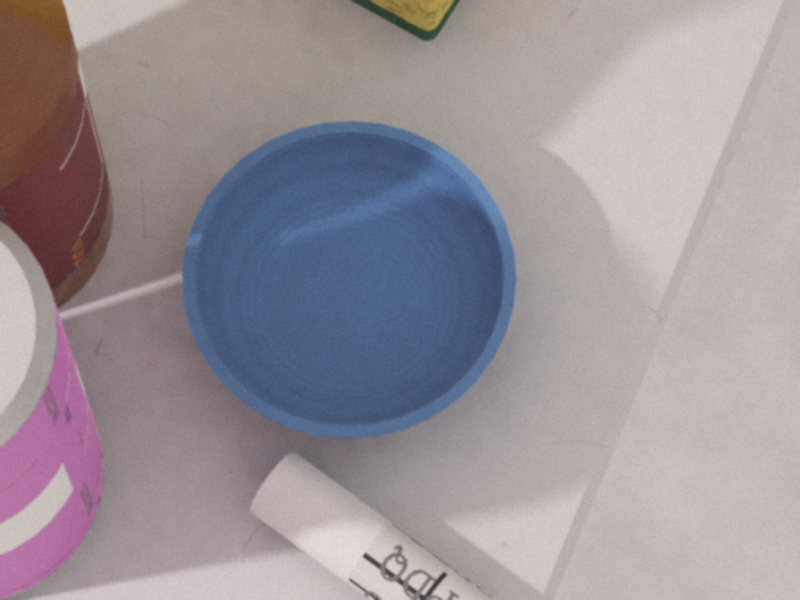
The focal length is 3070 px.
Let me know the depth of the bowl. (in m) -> 0.783
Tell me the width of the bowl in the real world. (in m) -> 0.082
